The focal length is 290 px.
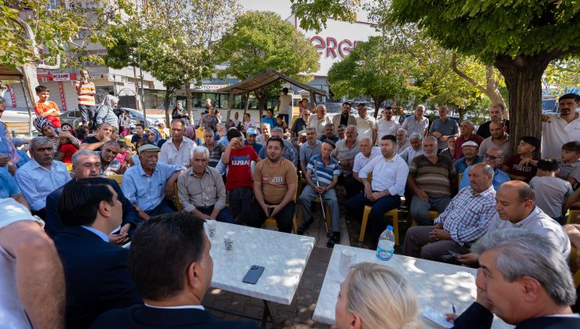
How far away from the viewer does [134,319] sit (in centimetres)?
113

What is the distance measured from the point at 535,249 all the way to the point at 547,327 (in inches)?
13.1

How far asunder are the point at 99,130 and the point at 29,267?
5.04 m

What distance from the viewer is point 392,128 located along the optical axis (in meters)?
7.47

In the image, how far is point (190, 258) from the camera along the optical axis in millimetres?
1249

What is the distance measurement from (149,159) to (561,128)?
6293mm

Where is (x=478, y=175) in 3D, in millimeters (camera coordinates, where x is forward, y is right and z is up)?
(3244, 2095, -126)

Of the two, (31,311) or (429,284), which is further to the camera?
(429,284)

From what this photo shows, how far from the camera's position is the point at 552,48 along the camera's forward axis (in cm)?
332

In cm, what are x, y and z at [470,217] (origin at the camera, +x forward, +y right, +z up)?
(323, 200, -59)

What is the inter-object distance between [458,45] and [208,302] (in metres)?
4.74

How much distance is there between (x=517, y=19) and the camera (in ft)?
9.92

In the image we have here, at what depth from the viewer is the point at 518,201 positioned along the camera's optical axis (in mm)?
2547

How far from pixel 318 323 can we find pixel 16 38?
8652 mm

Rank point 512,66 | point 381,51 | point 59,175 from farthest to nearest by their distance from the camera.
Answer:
point 381,51, point 512,66, point 59,175

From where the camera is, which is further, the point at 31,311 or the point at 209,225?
the point at 209,225

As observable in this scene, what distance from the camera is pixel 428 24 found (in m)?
4.04

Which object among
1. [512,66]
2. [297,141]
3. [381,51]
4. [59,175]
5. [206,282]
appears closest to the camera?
[206,282]

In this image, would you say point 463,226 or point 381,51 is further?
point 381,51

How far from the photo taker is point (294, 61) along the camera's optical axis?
70.3 ft

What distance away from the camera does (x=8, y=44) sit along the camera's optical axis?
5.88 m

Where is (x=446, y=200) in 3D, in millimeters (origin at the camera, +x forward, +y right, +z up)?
(4320, 2315, -528)

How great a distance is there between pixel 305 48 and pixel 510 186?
22733 millimetres
